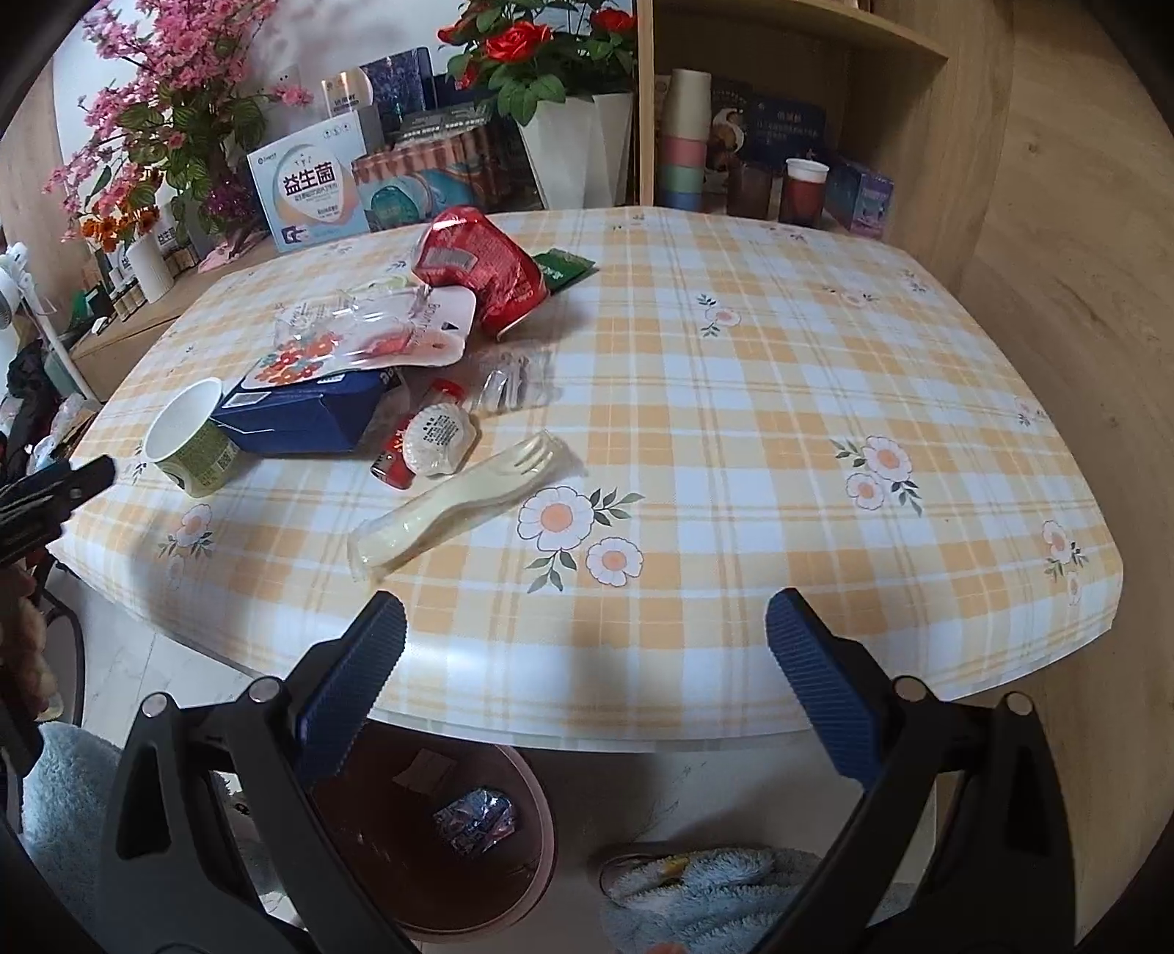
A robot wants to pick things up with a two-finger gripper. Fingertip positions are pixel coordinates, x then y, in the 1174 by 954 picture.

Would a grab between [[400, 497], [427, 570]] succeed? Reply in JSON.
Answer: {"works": true}

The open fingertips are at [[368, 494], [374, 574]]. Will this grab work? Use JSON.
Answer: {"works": false, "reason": "slips"}

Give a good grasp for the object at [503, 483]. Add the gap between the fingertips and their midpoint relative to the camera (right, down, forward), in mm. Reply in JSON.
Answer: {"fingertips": [[427, 487], [460, 545]], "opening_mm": 45, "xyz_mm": [-77, 23, 231]}

